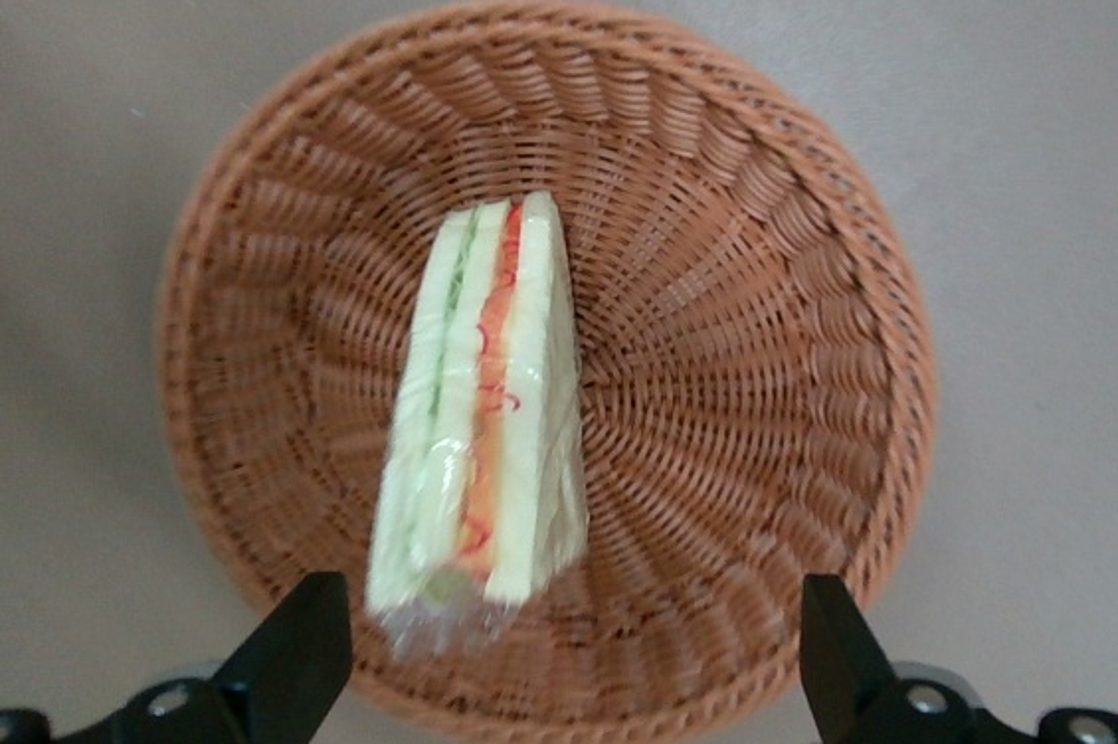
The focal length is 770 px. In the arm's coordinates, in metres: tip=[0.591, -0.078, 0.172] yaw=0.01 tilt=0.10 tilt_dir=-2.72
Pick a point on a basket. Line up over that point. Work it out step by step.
Basket: pixel (683, 378)
Going straight down, the gripper lands at: (641, 385)
Offset right in the picture ≈ 0.018 m
Offset up in the picture ≈ 0.003 m
Picture right, in the arm's axes = (cos(yaw), sin(yaw)) = (cos(0.01), sin(0.01)) = (1.000, 0.010)
Picture up, in the arm's axes = (-sin(yaw), cos(yaw)) = (-0.010, 1.000)
Move = offset right * picture right + offset up * picture up = 0.018 * (1.000, 0.010) + 0.003 * (-0.010, 1.000) = (0.018, 0.003) m
Goal = tip + move = (0.591, -0.078) + (0.018, 0.003) = (0.609, -0.075) m
Length of the move = sqrt(0.018^2 + 0.003^2) = 0.018 m
Lined up before the move (within 0.02 m)? 0.018 < 0.02, so yes
